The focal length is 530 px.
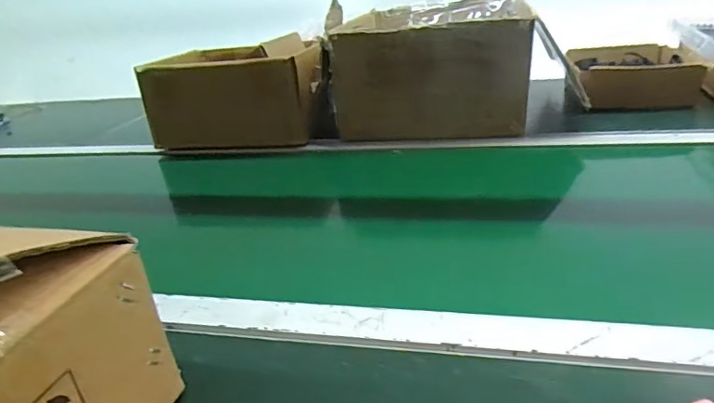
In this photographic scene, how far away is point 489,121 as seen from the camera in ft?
2.630

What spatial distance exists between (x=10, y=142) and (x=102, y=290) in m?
1.069

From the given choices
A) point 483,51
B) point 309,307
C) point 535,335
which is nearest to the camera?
point 535,335

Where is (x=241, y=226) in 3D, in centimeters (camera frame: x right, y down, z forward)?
(-21.6, 4.6, 98.2)

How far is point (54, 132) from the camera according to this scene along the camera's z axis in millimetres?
1207

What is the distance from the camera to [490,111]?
0.794 m

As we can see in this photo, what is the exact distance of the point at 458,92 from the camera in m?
0.787

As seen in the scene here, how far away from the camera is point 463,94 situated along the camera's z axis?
0.787 meters

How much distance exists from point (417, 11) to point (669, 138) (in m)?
0.593

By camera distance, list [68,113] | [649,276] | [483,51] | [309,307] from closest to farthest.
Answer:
[309,307] → [483,51] → [649,276] → [68,113]

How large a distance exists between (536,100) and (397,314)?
33.07 inches

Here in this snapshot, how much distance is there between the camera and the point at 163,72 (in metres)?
0.863

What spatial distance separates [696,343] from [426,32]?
0.529m

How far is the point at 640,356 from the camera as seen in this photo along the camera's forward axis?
362 mm

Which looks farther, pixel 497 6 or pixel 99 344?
pixel 497 6

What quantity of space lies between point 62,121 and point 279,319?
107.6cm

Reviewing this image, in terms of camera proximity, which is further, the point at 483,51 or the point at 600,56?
the point at 600,56

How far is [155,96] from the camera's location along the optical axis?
87.9cm

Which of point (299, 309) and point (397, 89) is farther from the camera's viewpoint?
point (397, 89)

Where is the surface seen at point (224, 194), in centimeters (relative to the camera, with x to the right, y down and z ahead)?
(-25.0, -1.3, 99.4)

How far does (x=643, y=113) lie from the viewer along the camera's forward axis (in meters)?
0.890

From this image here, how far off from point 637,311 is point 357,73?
1.879 feet

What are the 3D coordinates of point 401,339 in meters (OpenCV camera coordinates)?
(0.035, 0.107, 0.408)
